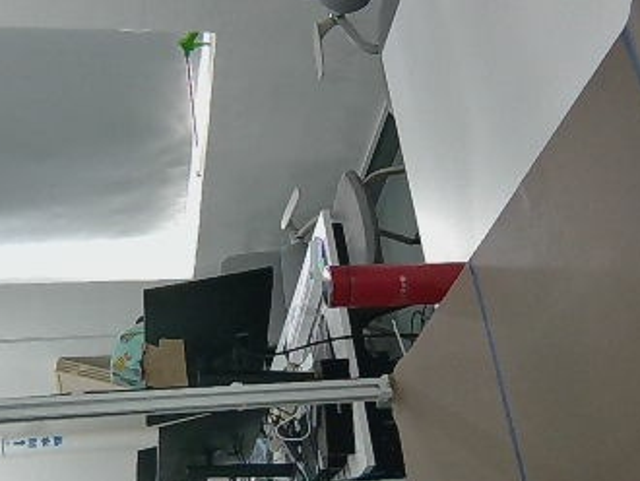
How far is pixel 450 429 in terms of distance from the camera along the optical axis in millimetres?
1197

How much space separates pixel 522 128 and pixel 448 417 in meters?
0.400

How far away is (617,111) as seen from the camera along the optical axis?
31.59 inches

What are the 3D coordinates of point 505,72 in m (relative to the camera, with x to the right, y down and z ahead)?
(0.256, -0.231, 1.262)

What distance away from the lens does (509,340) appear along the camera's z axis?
101.9 centimetres

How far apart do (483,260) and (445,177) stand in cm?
41.6

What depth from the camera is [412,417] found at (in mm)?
1357

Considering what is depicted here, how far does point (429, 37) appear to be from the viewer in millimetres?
1547

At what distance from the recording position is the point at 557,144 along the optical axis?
2.982ft

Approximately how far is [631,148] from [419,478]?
70.4 cm

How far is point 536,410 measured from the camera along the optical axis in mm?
957

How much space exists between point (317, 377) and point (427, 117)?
81.4 centimetres

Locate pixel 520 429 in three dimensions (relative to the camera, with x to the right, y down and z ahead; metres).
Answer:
(0.225, 0.212, 0.994)

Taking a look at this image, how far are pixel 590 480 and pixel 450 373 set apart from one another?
0.356 m

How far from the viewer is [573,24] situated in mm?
1084

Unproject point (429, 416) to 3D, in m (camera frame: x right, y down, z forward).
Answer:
(0.158, 0.253, 1.280)

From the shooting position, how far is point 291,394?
1.387 meters
